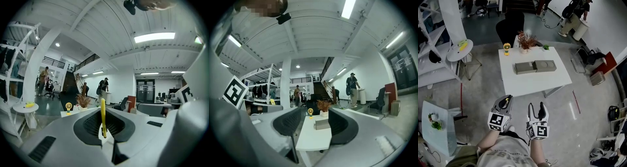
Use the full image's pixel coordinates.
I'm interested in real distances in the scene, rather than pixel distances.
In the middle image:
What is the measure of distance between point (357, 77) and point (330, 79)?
2603 millimetres

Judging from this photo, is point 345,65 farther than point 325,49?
Yes

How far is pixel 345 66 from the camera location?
3100 millimetres

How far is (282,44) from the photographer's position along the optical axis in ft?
4.364

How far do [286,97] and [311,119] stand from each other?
43.51 inches

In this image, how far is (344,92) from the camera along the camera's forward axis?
11.541 feet

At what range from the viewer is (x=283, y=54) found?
170.8 cm

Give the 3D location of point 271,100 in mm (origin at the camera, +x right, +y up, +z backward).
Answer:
(-153, -61, -145)

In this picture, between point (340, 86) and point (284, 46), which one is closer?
point (284, 46)

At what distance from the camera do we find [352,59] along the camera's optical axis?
2377mm

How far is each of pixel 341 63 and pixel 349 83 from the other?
144.9cm

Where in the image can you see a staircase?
(322, 87)

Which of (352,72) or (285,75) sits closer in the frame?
(285,75)

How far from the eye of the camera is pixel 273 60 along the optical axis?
172.5 centimetres

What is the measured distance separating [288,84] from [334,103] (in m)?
3.061

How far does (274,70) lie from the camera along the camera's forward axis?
1228mm

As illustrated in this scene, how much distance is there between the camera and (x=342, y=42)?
1.403m

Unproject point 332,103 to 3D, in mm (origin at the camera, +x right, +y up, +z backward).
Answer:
(1401, -1468, -3265)
